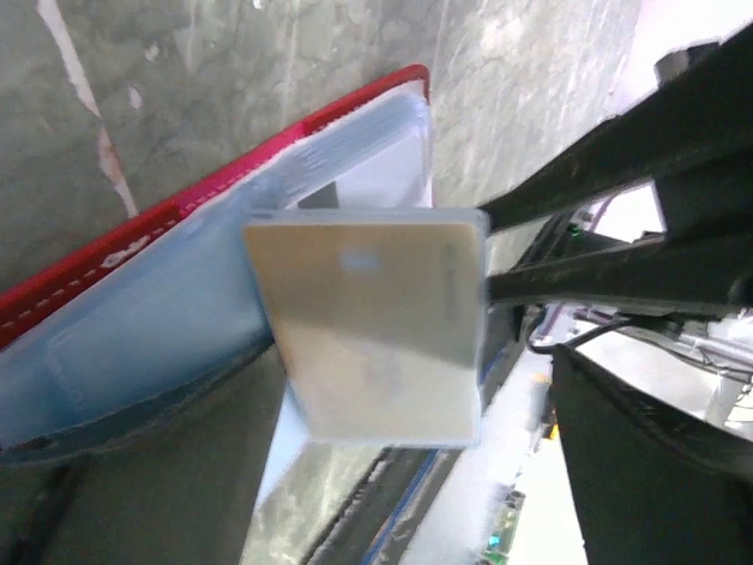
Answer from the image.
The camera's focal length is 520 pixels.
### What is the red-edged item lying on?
The red-edged item is on a grey mottled surface.

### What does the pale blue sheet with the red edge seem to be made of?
It seems to be made of plastic or fabric.

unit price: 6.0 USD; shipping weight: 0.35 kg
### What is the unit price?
The unit price is 6.0 USD.

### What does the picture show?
A close-up from a gripper's camera shows black fingers at a flat tan rectangular object, with a light blue, red-edged item on a grey mottled surface behind it.

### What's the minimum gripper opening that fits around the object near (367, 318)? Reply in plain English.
About 5.5cm.

